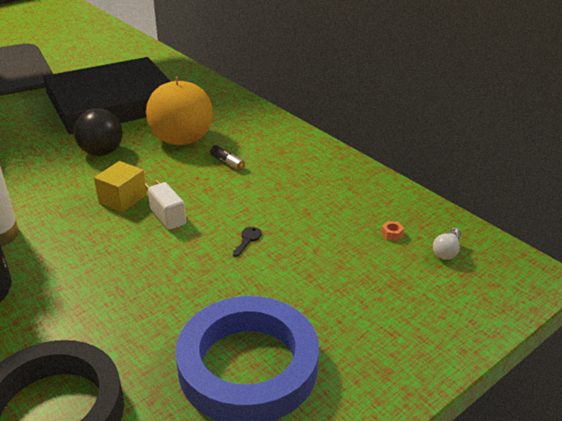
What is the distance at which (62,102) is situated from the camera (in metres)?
0.83

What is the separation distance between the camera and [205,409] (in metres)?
0.47

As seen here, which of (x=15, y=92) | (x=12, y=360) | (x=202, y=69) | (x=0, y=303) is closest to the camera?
(x=12, y=360)

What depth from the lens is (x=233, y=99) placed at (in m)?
0.91

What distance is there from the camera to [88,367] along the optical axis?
49.1 centimetres

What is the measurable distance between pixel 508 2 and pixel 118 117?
1.695ft

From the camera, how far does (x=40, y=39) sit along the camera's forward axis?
1088 mm

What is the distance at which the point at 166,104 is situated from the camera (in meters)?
0.75

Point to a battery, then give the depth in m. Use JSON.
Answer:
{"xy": [227, 158], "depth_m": 0.754}

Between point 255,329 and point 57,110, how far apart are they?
482 mm

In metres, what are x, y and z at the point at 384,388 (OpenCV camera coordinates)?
(0.081, 0.140, 0.498)

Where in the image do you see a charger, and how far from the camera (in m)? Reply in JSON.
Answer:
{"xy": [166, 205], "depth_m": 0.643}

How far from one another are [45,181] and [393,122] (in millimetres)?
545

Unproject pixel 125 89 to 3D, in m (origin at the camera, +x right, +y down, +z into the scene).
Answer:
(-0.212, -0.164, 0.866)

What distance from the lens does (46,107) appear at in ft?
2.90

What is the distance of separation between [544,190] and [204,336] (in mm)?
547

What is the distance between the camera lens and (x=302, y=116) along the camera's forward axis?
119.6cm

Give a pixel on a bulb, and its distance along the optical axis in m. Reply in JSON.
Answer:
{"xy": [447, 245], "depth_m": 0.610}

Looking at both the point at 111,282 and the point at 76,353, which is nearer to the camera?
the point at 76,353

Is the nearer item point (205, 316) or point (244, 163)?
point (205, 316)

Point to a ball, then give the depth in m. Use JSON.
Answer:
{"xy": [97, 132], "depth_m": 0.742}
